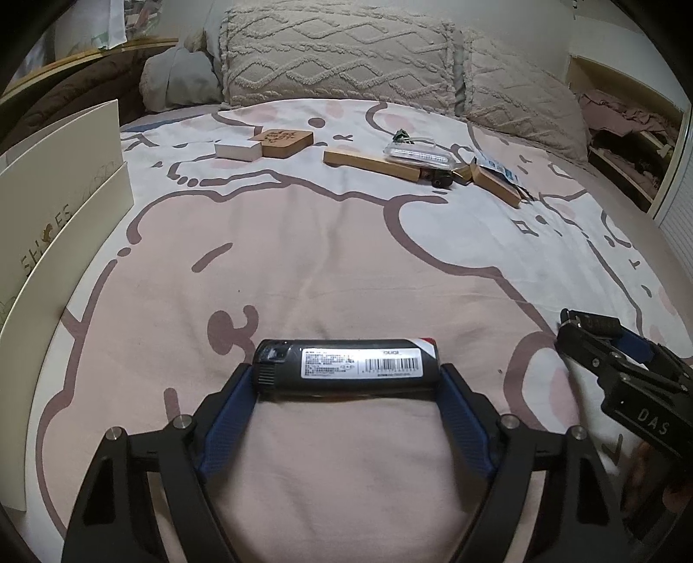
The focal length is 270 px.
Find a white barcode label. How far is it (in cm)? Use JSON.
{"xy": [318, 362], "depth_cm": 10.5}
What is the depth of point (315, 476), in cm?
8.2
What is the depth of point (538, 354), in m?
0.119
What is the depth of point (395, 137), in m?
0.304
